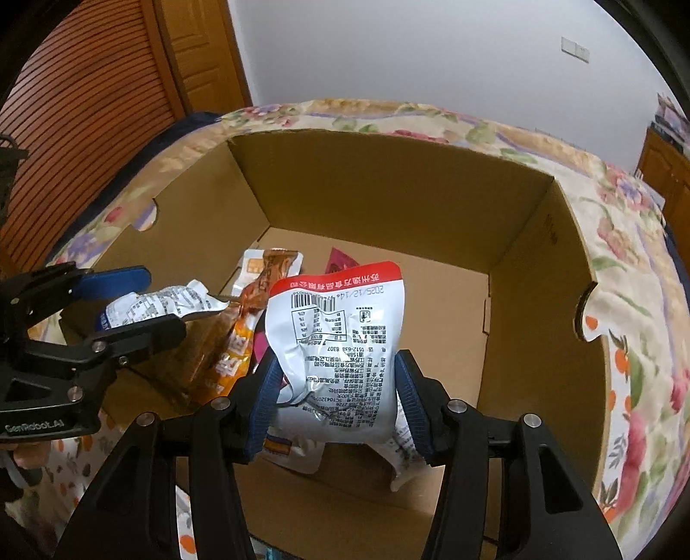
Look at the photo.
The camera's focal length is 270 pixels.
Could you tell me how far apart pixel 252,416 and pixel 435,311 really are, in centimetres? 18.9 centimetres
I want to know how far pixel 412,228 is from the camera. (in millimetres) 237 millimetres
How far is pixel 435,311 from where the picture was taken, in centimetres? 22.3 centimetres
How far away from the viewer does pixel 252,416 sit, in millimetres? 73 millimetres
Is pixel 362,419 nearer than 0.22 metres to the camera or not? Yes
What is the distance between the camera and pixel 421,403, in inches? 3.1 inches
